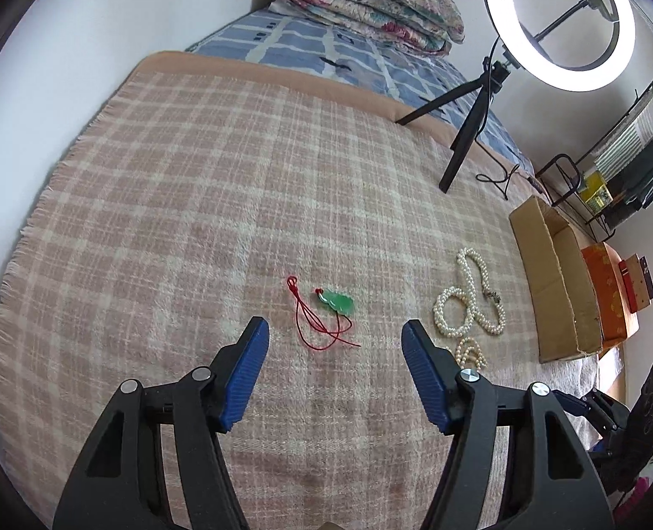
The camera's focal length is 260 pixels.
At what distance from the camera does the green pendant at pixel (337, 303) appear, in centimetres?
about 19.7 cm
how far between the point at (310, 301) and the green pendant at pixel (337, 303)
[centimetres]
about 2.1 cm
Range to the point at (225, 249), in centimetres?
about 18.5 cm
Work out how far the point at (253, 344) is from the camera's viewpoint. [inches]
about 3.8 in
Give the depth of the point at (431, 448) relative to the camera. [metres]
about 0.166 m
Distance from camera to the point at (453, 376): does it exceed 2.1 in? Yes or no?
yes
